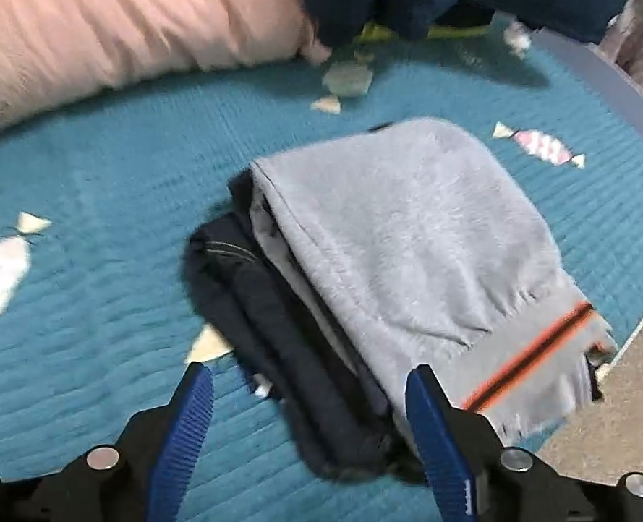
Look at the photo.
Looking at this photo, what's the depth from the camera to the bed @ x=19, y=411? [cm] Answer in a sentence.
I'd say 25.1 centimetres.
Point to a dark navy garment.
x=295, y=366
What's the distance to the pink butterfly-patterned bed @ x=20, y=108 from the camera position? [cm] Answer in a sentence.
I can't tell, because I don't see any pink butterfly-patterned bed.
